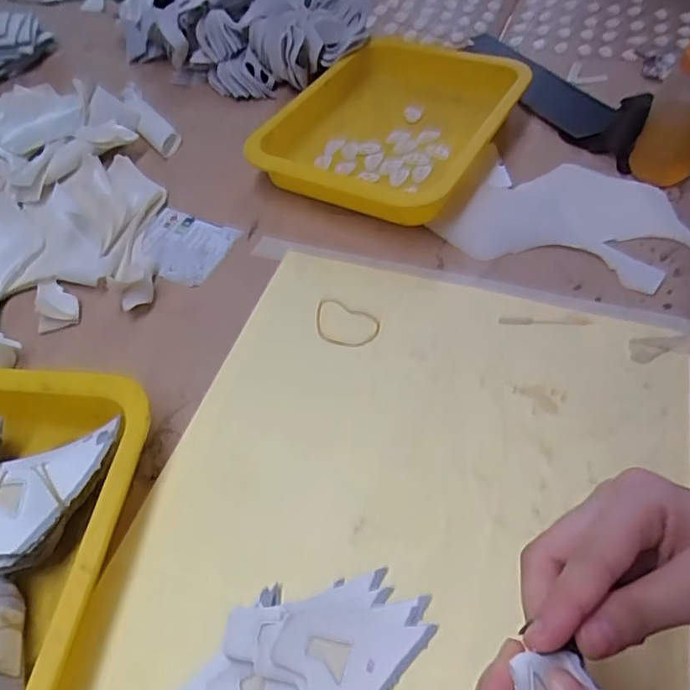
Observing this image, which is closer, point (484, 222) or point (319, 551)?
point (319, 551)

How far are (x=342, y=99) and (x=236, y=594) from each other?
1.533 ft

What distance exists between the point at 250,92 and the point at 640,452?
516 mm

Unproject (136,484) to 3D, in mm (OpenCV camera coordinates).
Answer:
(-133, 89, 385)

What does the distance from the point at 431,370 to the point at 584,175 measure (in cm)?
25.6

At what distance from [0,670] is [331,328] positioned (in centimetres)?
27.9

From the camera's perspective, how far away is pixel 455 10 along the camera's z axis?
78.8 cm

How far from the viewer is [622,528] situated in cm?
23.7

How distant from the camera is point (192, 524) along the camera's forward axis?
1.188 feet

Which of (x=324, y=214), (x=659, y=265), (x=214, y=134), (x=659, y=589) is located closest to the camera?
(x=659, y=589)

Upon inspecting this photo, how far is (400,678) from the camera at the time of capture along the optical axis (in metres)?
0.314

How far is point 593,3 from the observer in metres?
0.798

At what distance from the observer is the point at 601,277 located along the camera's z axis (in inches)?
18.37

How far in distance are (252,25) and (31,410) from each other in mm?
471

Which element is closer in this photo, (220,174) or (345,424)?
(345,424)

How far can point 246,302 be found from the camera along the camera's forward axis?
474mm

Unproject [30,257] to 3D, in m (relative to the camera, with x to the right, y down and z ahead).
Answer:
(-0.264, -0.074, 0.500)

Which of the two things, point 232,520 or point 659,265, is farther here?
point 659,265

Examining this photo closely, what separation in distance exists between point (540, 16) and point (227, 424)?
72.6 centimetres

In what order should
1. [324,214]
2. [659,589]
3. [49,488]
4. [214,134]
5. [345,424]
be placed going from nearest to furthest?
1. [659,589]
2. [49,488]
3. [345,424]
4. [324,214]
5. [214,134]

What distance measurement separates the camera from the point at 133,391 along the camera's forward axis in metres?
0.371

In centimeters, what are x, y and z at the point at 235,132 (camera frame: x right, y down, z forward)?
(-11.4, -22.1, 61.5)

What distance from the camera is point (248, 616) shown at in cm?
31.3
